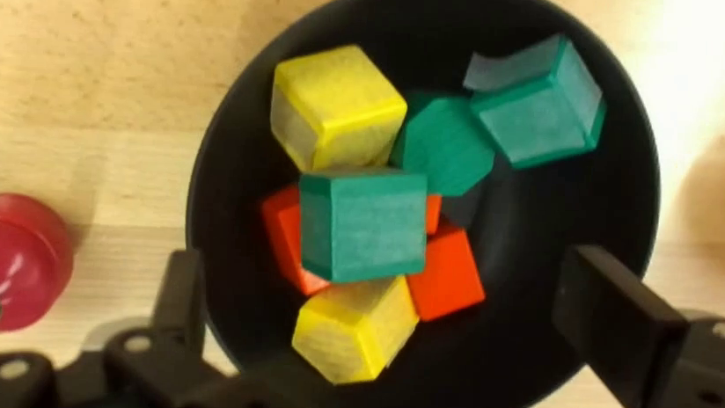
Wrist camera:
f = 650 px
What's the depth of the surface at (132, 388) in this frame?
Around 99 mm.
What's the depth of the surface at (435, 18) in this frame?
Around 237 mm.
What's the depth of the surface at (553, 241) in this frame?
Around 289 mm.
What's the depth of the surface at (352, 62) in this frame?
Around 245 mm.
